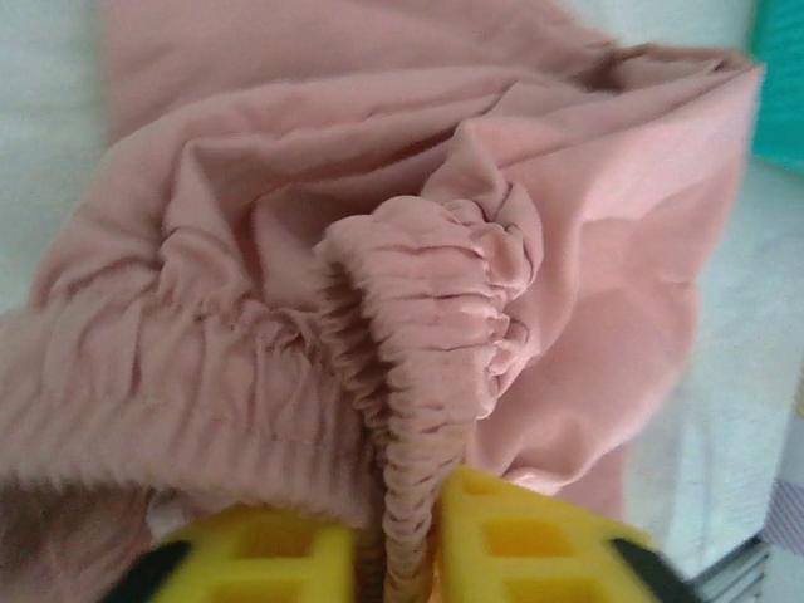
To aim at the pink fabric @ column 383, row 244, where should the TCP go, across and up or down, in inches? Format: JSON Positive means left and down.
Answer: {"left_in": 0.1, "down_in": -1.7}
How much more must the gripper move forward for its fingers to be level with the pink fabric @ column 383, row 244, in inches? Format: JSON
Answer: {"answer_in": 0.6}
